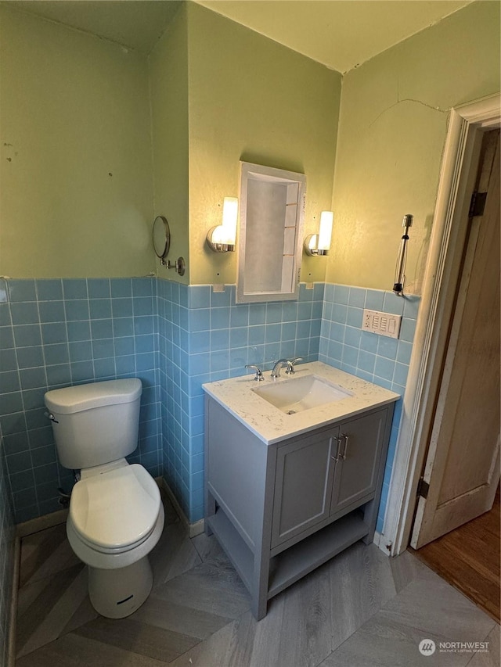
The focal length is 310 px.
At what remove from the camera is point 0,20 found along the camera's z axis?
1.25 m

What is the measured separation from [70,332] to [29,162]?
788mm

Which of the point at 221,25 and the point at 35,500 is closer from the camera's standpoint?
the point at 221,25

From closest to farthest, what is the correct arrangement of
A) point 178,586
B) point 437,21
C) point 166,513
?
point 437,21
point 178,586
point 166,513

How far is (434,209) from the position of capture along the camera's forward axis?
1307mm

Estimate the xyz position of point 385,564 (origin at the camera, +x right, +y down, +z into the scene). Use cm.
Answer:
(69, 118, 159)

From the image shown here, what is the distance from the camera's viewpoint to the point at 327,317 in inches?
73.5

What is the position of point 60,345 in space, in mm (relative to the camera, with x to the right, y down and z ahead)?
(-963, 60, 1574)

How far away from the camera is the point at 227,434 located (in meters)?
1.40

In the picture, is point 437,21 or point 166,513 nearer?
point 437,21

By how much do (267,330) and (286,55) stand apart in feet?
4.26

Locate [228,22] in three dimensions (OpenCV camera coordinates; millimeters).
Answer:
(-89, -1282, 1276)

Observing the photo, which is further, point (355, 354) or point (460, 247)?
point (355, 354)

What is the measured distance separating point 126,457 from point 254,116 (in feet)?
6.44

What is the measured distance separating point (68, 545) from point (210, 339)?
134cm

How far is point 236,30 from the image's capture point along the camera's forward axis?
4.26 feet

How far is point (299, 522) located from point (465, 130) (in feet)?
5.63

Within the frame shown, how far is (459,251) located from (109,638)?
2138 mm

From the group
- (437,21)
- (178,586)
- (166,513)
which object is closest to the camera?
(437,21)

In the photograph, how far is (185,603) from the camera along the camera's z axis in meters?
1.38

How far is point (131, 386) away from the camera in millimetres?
1643

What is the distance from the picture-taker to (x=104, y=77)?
1472 millimetres

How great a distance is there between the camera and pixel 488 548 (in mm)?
1702
